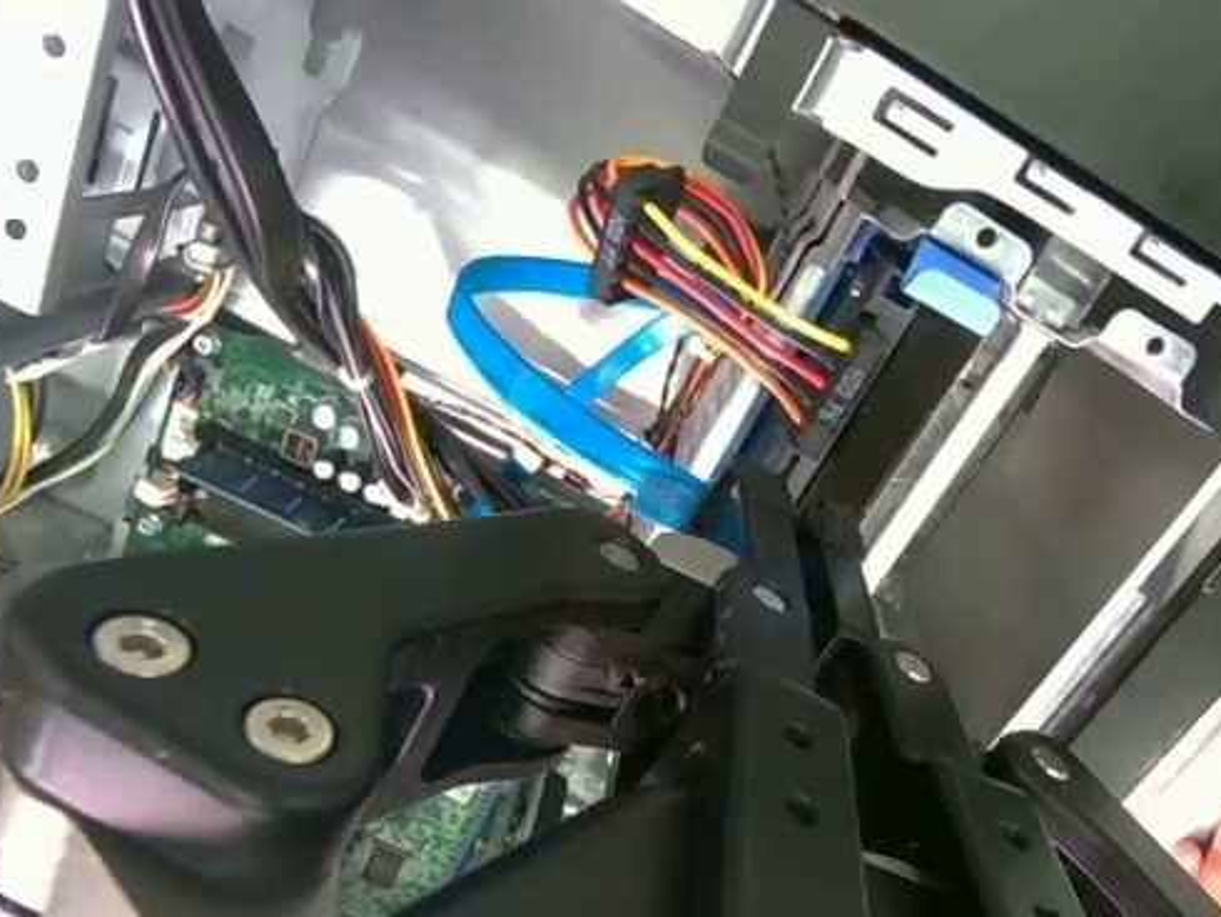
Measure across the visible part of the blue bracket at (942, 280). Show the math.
True span ≈ 1.7 cm
Edges: (911, 263), (999, 313)
Span in the image = √((999 − 911)² + (313 − 263)²) = 101 px
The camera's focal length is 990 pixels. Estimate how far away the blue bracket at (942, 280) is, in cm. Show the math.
Distance = focal length × true span / span in the image = 990 × 1.7 / 101 = 16.7 cm
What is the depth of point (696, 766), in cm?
9.0
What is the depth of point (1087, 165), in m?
0.14
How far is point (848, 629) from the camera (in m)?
0.13
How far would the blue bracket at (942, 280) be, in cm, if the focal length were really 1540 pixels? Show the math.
Distance = focal length × true span / span in the image = 1540 × 1.7 / 101 = 25.9 cm
